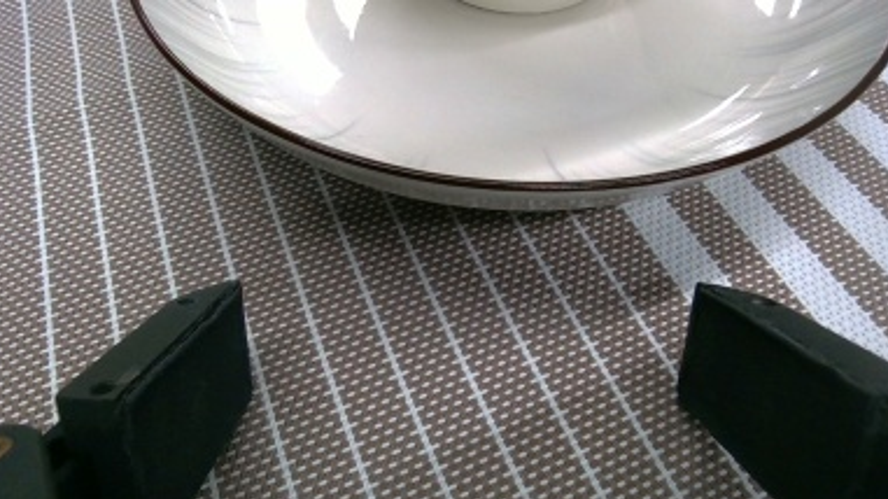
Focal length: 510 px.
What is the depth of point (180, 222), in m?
0.116
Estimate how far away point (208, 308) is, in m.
0.078
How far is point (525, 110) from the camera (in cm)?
12.4
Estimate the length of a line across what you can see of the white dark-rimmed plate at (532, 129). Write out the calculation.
Physical span ≈ 11.2 cm
Opposite edges: (224, 106), (847, 106)
Span in pixels = 847 - 224 = 623 px
